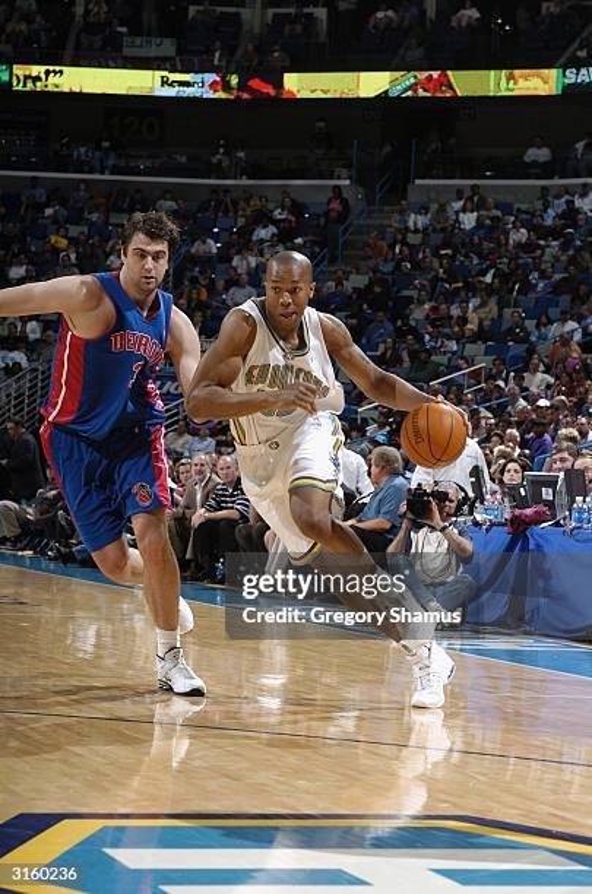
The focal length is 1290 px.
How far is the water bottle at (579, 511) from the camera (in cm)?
878.9
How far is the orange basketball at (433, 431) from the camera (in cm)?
566.0
